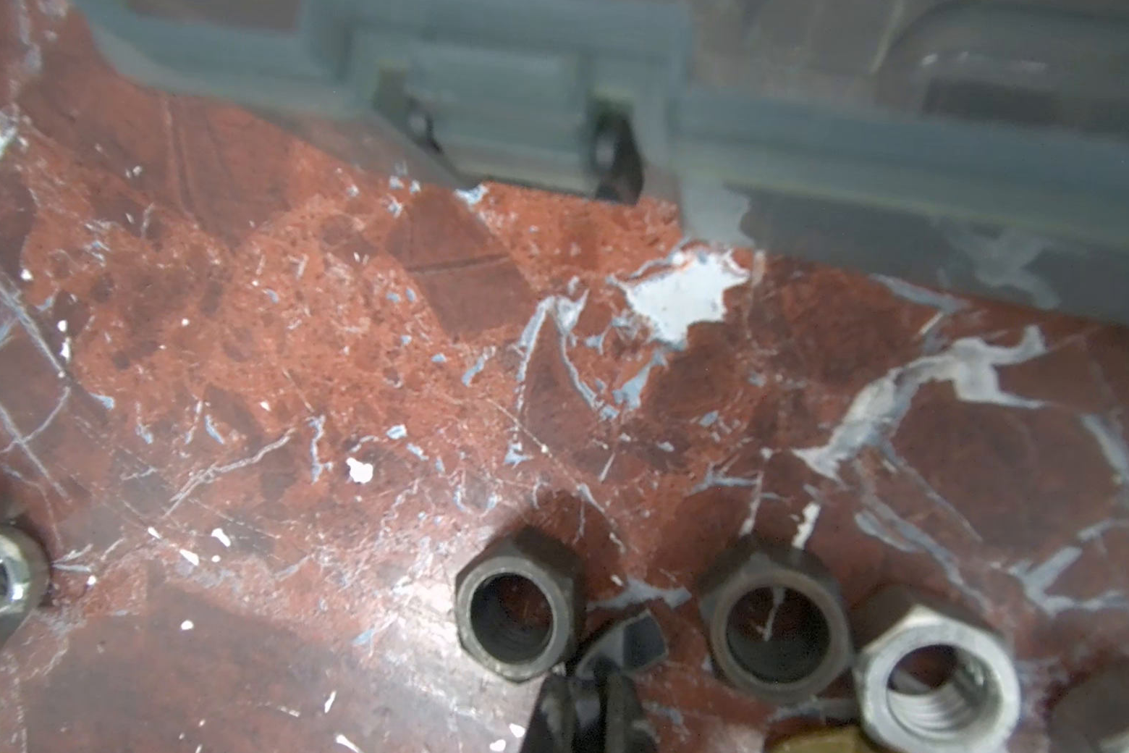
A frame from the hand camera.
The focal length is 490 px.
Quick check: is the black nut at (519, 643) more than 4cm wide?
No
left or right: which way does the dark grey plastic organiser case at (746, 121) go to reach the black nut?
Left
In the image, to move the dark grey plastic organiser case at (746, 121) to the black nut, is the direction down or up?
Down
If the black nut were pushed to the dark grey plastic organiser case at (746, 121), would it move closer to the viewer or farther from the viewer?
Closer
